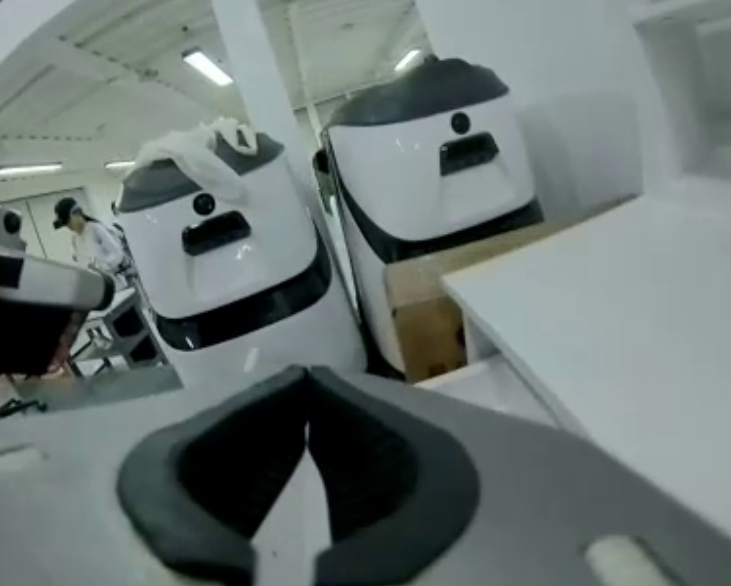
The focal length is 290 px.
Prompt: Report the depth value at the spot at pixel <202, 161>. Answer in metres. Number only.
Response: 0.545

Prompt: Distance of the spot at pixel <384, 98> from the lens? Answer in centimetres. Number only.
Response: 61.1

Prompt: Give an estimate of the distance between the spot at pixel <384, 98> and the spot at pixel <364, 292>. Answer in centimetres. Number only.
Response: 58.6

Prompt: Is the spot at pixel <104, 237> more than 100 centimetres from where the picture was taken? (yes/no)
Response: yes

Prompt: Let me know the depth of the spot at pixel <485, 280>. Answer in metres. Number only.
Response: 0.336

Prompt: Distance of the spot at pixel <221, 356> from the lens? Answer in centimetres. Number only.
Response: 74.8

